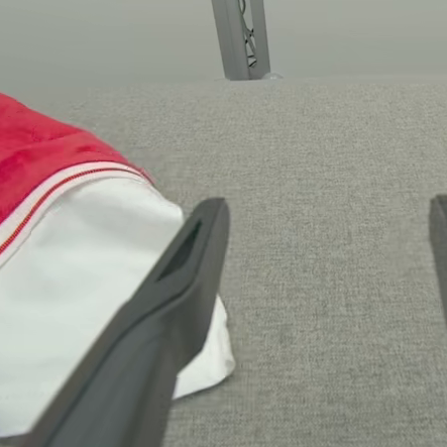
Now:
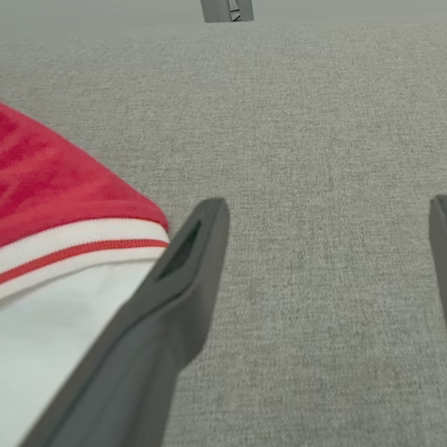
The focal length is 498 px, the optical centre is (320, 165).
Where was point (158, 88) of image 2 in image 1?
[192, 146]
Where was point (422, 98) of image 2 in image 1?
[430, 157]
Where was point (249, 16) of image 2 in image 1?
[266, 68]
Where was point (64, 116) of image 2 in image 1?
hidden
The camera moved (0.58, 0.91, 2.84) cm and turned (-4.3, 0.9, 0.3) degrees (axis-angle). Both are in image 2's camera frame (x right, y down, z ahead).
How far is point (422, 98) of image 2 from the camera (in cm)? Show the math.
In image 1: (430, 157)
Lens distortion: small
With the camera's turn undone = (430, 157) rotated by (4.3, -0.9, -0.3) degrees = (422, 119)
Parallax in y = 119 − 98 = 21 px
Pixels from centre = 119 − 165 = -46 px
Depth = (focal length × move down − pixels from centre × move ahead) / parallax = (498 × 0.91 − (-46) × 2.84) / 21 = (453.18 − (-130.64)) / 21 = 583.82 / 21 = 27.8 cm
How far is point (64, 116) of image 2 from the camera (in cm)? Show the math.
In image 1: hidden, so can't triangulate
Depth by eye ≈ 26.2 cm
